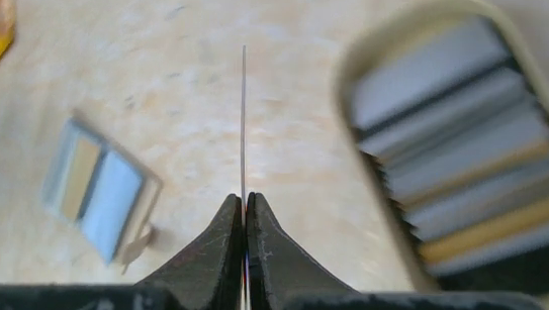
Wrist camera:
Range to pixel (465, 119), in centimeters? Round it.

23 centimetres.

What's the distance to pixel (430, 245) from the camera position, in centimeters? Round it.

25 centimetres.

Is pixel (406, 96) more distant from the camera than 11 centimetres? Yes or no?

Yes.

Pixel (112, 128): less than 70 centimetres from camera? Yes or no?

Yes.

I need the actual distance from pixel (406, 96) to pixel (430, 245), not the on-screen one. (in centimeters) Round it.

9 centimetres.

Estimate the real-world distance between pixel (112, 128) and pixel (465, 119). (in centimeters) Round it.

33 centimetres.

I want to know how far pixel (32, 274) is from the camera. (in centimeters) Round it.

49 centimetres.

